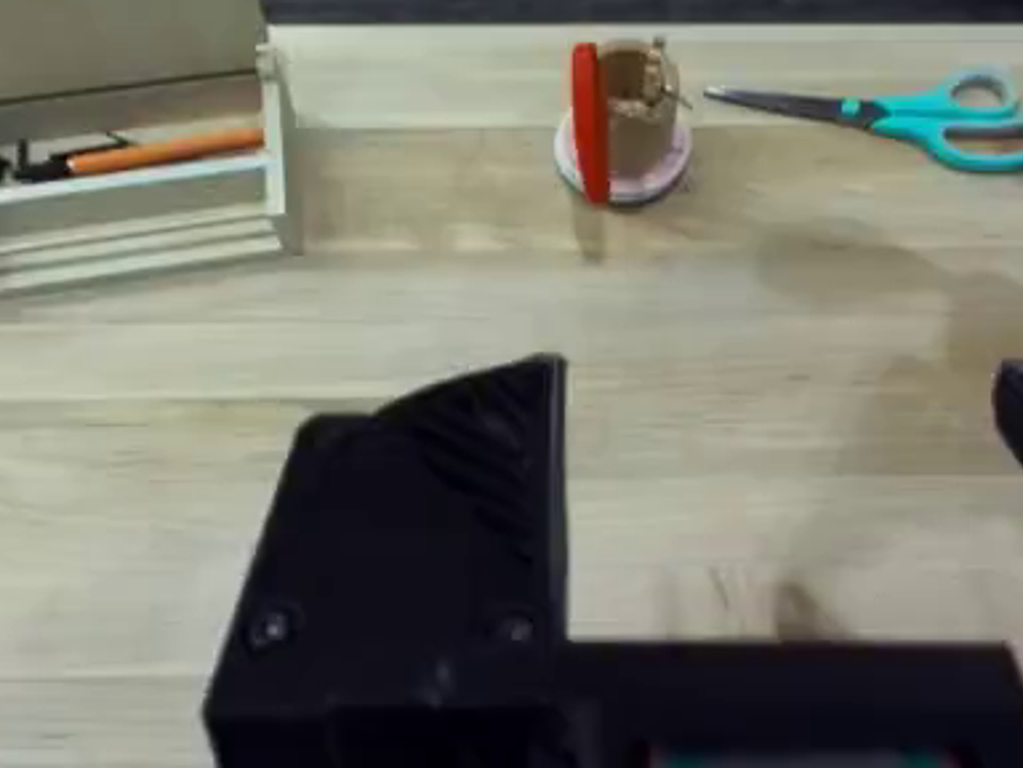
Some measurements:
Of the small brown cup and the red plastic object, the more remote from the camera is the small brown cup.
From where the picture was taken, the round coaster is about 57.1 centimeters away.
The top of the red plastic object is 13.1 centimeters above the table.
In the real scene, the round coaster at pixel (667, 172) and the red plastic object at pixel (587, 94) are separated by 12.2 centimeters, point to point.
